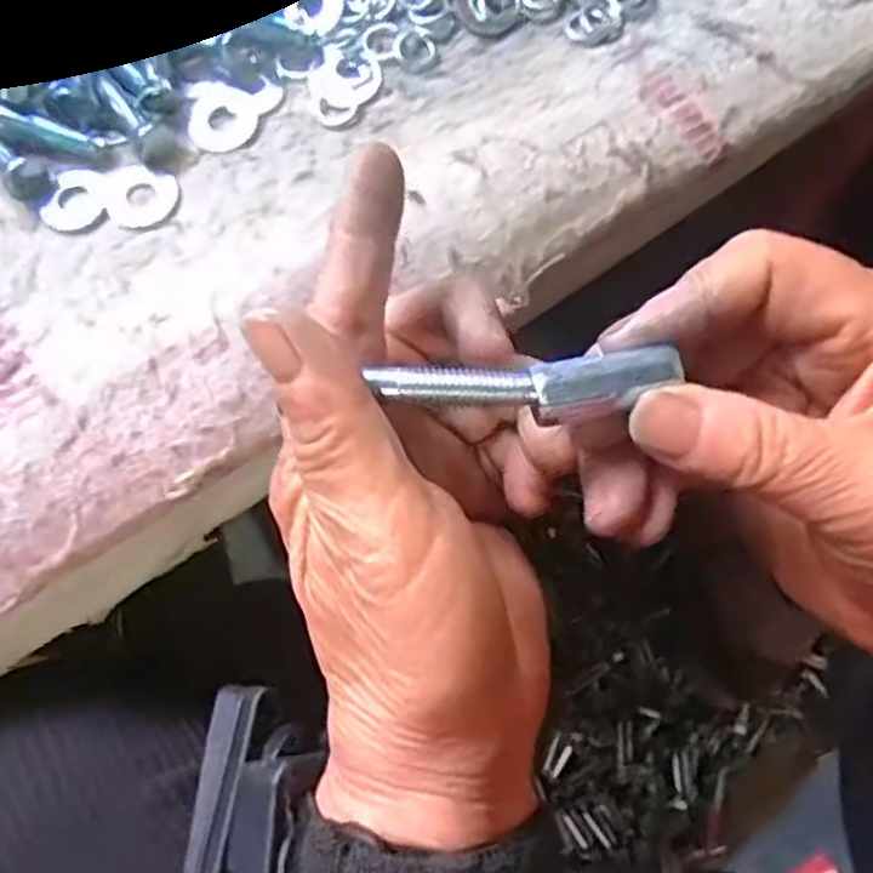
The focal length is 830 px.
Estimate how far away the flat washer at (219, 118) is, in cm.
25.8
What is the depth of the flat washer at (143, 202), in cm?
25.0
